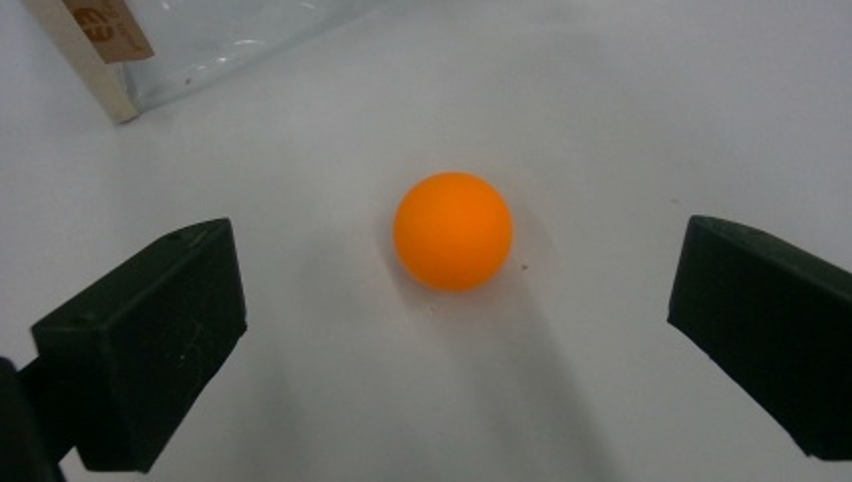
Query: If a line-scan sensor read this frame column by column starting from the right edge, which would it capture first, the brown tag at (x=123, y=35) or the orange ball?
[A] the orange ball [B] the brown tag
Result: A
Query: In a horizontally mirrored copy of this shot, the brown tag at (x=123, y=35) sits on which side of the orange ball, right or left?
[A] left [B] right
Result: B
